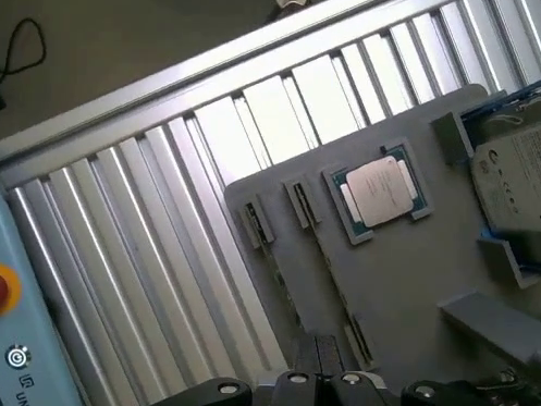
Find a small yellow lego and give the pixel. Can't see any small yellow lego
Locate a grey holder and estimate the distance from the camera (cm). [410, 290], 31 cm
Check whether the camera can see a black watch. No
